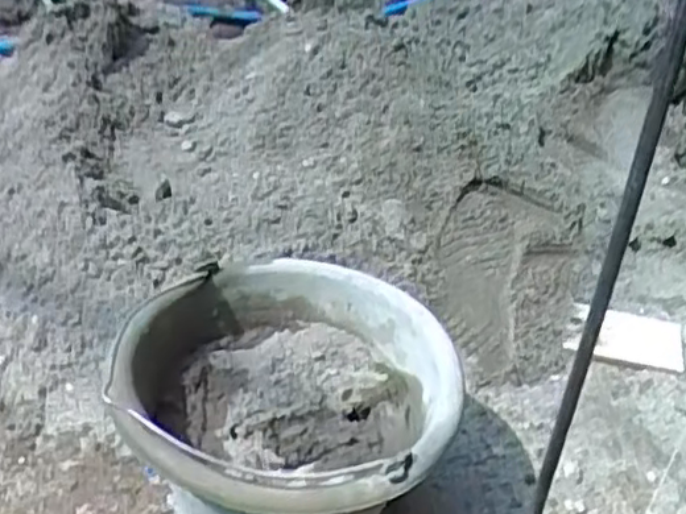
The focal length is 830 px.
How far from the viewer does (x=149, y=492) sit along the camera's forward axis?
0.737 meters

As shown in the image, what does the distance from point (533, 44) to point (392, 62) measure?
0.882ft

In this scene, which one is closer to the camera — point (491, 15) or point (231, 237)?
point (231, 237)

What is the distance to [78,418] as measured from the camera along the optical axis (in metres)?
0.810

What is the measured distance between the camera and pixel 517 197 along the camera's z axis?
3.556 ft

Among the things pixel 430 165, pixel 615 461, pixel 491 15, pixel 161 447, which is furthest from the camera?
pixel 491 15

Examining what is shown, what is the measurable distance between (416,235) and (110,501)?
45.7 cm

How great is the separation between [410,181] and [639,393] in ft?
1.229

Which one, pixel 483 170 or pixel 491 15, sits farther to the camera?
pixel 491 15

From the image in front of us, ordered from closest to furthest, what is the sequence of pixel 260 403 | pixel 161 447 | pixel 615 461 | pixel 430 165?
1. pixel 161 447
2. pixel 260 403
3. pixel 615 461
4. pixel 430 165

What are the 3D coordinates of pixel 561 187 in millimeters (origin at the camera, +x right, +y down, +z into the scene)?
(298, -95, 1113)

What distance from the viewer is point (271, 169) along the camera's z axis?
1112mm

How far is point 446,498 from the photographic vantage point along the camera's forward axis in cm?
73.3

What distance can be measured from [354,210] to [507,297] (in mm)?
210

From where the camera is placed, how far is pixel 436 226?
1.018 metres

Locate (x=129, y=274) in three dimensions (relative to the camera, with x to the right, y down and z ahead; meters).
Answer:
(-0.230, 0.019, 0.908)

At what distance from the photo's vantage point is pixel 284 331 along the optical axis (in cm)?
71.5

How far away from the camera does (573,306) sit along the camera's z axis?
3.268 feet

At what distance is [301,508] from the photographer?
1.701ft

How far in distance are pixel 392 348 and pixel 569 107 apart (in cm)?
73.1

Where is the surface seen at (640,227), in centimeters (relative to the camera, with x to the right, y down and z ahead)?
(42.7, -4.3, 116.6)

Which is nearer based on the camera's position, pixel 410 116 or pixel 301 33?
pixel 410 116

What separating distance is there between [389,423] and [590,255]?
0.526 metres
